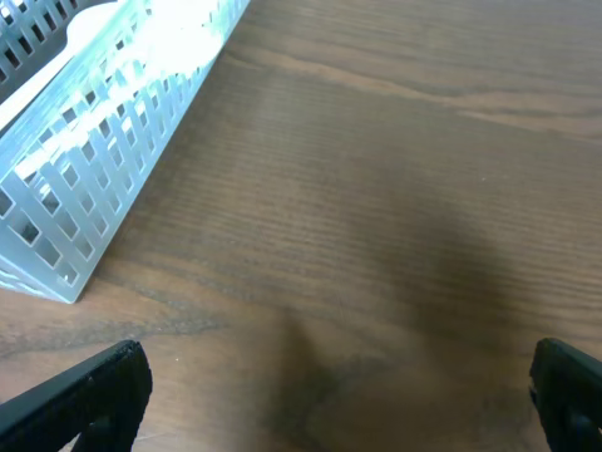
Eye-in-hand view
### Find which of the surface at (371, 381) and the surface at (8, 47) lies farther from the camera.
the surface at (8, 47)

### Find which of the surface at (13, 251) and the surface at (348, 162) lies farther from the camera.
the surface at (348, 162)

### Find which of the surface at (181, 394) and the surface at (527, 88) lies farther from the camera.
the surface at (527, 88)

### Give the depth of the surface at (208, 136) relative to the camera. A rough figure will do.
about 10 inches

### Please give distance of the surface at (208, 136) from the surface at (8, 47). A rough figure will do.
about 5 inches

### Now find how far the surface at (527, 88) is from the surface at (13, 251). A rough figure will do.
about 13 inches

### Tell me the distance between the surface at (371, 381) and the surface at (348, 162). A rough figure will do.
about 5 inches

